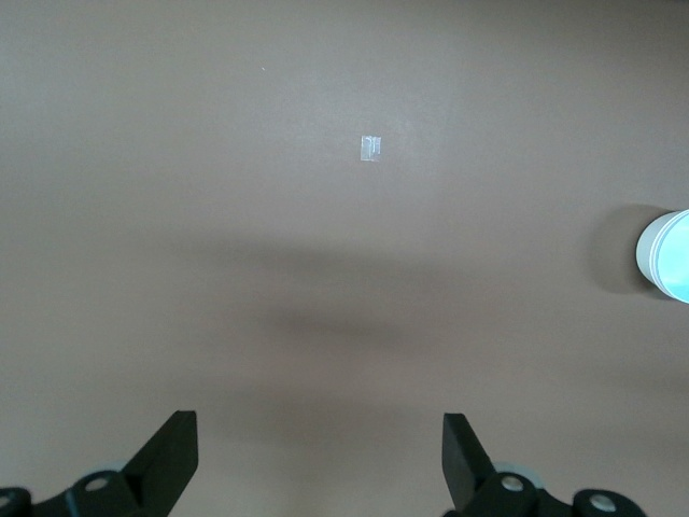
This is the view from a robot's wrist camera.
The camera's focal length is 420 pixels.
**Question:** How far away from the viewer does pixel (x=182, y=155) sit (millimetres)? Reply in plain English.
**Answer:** In camera coordinates, pixel (x=182, y=155) has a depth of 522 millimetres.

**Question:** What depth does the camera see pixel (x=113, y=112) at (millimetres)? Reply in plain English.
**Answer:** In this image, the depth of pixel (x=113, y=112) is roughly 510 millimetres.

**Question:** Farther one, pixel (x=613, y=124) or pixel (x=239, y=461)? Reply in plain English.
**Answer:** Between pixel (x=613, y=124) and pixel (x=239, y=461), the more distant from the lens is pixel (x=239, y=461).

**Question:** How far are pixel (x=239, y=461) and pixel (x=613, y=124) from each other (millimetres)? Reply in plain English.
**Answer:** The actual distance between pixel (x=239, y=461) and pixel (x=613, y=124) is close to 685 millimetres.

